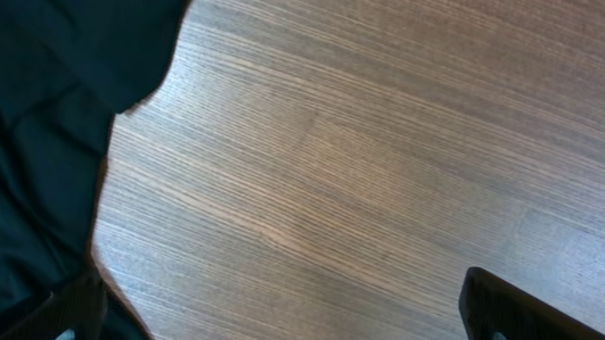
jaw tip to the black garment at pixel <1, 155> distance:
243 mm
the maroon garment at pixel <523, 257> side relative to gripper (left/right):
Not found
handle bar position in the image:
Handle bar not found
